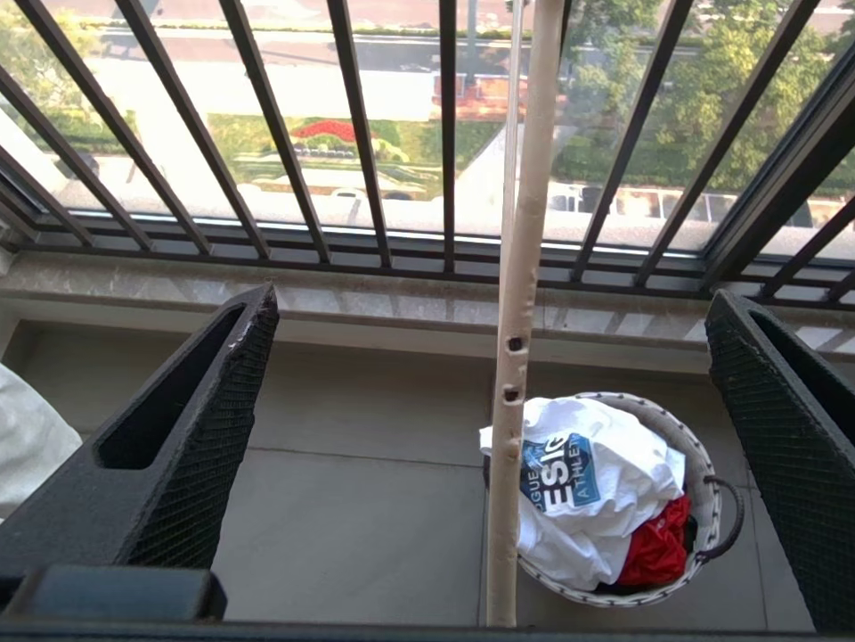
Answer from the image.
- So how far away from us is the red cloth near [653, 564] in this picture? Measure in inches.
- 36.3 inches
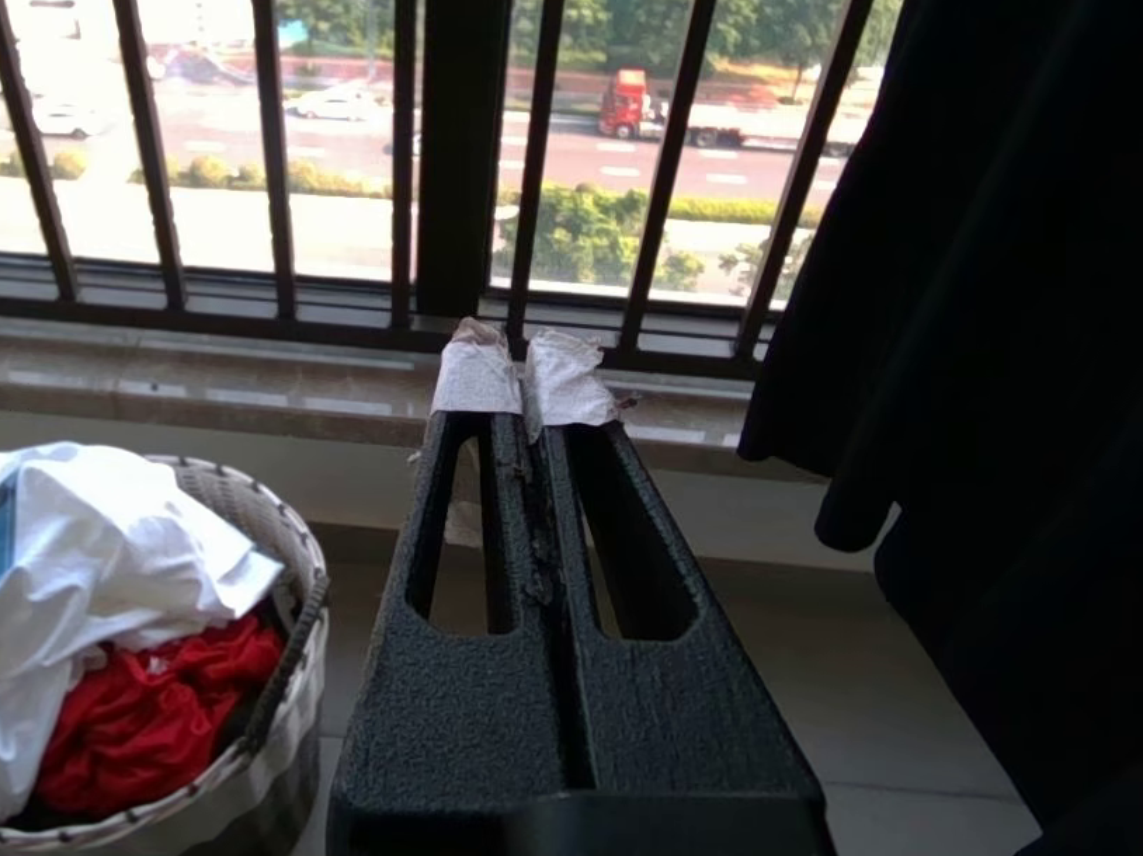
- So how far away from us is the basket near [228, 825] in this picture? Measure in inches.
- 28.4 inches
